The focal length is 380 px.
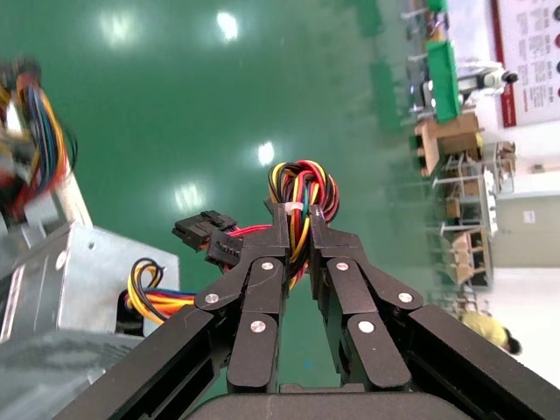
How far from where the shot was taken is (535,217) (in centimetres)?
574.8

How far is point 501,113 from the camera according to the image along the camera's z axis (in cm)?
580.1

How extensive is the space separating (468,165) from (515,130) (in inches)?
38.03

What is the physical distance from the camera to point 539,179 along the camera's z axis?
5636 mm

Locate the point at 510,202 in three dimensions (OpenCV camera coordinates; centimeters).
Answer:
(351.1, -11.2, 585.3)

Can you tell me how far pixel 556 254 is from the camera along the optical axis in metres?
5.735

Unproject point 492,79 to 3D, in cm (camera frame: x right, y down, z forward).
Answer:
(275.6, -170.0, 499.9)

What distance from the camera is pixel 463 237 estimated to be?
229.58 inches

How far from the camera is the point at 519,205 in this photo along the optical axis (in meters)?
5.806

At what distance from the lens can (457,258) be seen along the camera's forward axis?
5935mm

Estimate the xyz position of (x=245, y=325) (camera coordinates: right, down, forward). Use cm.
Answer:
(-0.8, 2.7, 8.9)

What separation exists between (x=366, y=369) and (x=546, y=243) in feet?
22.801

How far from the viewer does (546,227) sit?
5.713m

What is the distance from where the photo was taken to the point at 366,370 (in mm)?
76
